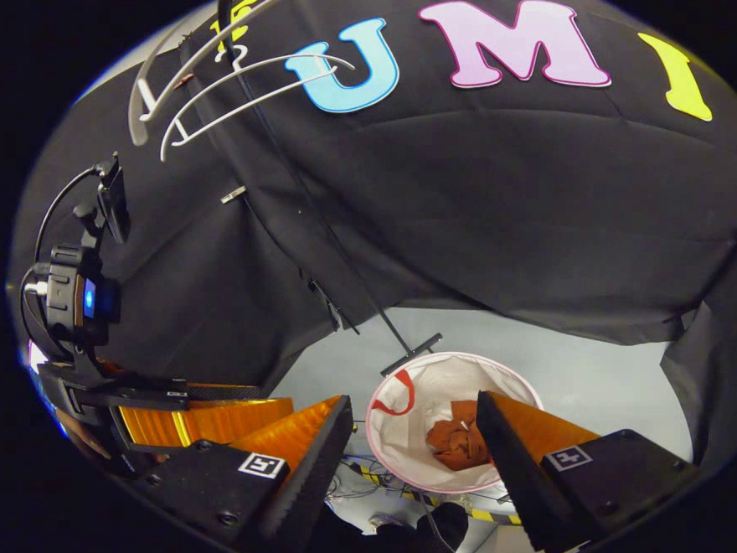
Prompt: Estimate depth: the point at [346, 168]. Answer in metres. Tell me briefly.
Response: 0.73 m.

Prompt: ok so the point at [208, 256] and the point at [309, 129], which one is further away from the camera in this shot
Answer in a sentence.
Response: I'd go with the point at [208, 256].

Prompt: How far is the point at [305, 212] from where the picture was taken in metres? Tell me briefly.
Response: Looks like 0.97 m.

Prompt: Work out how much farther the point at [224, 196] lies from the camera than the point at [402, 204] does. Answer in metres. Answer in a sentence.
Response: That's about 0.15 m.

Prompt: Guess how far the point at [631, 334] is from the lens. Answer in metres. Answer in a sentence.
Response: Its depth is about 0.67 m.

Prompt: What distance is there between the point at [305, 212] and the point at [402, 204] in metres? Answer in a sentence.
Response: I'd say 0.40 m.

Prompt: distance the point at [631, 334] and the point at [224, 196]
Answer in metres. Tell me briefly.
Response: Somewhere around 1.76 m.

